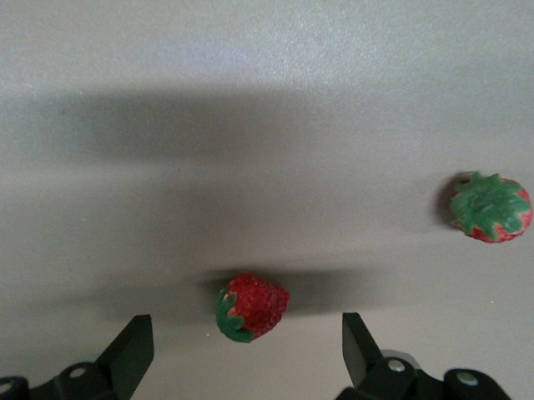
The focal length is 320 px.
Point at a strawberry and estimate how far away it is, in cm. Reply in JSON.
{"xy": [253, 304], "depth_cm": 14.8}
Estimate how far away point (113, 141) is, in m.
0.14
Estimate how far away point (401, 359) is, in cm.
10.5
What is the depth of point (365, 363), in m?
0.11
